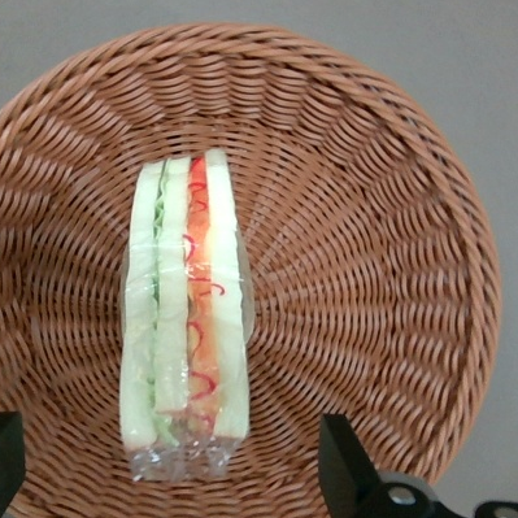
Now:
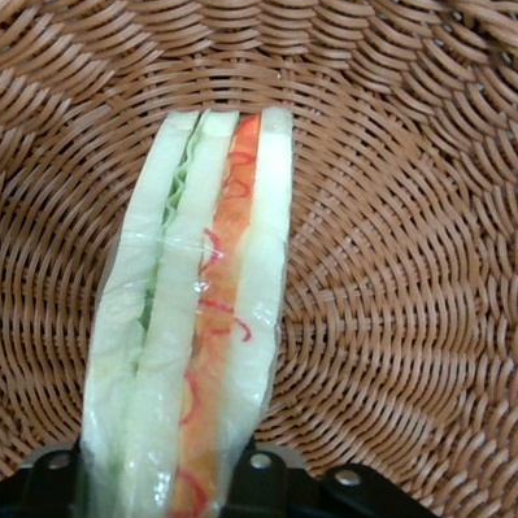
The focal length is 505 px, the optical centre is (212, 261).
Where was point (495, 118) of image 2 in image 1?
[360, 138]
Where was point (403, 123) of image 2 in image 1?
[306, 148]
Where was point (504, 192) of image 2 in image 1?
[382, 186]
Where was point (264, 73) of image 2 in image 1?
[203, 129]
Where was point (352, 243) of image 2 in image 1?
[283, 236]
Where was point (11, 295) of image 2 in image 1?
[46, 313]
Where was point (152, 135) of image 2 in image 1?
[132, 183]
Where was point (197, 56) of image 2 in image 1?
[156, 124]
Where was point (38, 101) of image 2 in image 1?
[50, 172]
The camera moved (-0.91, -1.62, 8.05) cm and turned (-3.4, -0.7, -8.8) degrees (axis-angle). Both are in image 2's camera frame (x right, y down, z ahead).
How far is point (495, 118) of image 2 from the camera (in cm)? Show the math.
Match in image 1: (360, 138)
Lens distortion: small
Without the rotation = (360, 138) rotated by (3.4, 0.7, 8.8) degrees = (389, 131)
Shift in x = 389 − 495 = -106 px
Pixels from centre = 389 − 212 = 177 px
Depth = (focal length × move right − pixels from centre × move ahead) / shift = (505 × (-0.91) − 177 × 8.05) / (-106) = (-459.55 − 1424.85) / (-106) = -1884.4 / (-106) = 17.8 cm
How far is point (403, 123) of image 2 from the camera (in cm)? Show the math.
Match in image 1: (306, 148)
Lens distortion: small
Without the rotation = (306, 148) rotated by (3.4, 0.7, 8.8) degrees = (333, 132)
Shift in x = 333 − 403 = -70 px
Pixels from centre = 333 − 212 = 121 px
Depth = (focal length × move right − pixels from centre × move ahead) / shift = (505 × (-0.91) − 121 × 8.05) / (-70) = (-459.55 − 974.05) / (-70) = -1433.6 / (-70) = 20.5 cm
